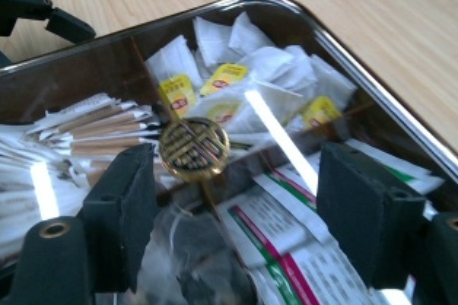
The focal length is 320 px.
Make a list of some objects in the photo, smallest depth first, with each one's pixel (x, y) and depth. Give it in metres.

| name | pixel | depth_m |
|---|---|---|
| white paper stick packet | [261, 229] | 0.166 |
| white paper stick packet | [422, 180] | 0.169 |
| white tea bag | [222, 105] | 0.200 |
| white tea bag | [283, 105] | 0.207 |
| white tea bag | [301, 78] | 0.215 |
| white tea bag | [339, 89] | 0.217 |
| white tea bag | [266, 63] | 0.218 |
| white tea bag | [174, 59] | 0.235 |
| white tea bag | [213, 40] | 0.241 |
| white tea bag | [204, 72] | 0.244 |
| white tea bag | [245, 38] | 0.247 |

